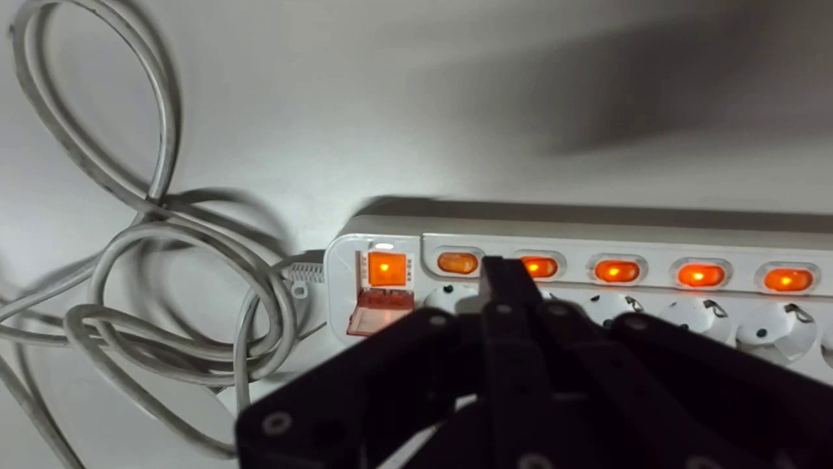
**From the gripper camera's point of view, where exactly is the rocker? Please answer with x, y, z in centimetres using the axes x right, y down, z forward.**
(2.1, 1.4, 26.1)

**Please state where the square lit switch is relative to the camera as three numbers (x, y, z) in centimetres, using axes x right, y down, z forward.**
(-1.8, 1.7, 26.8)

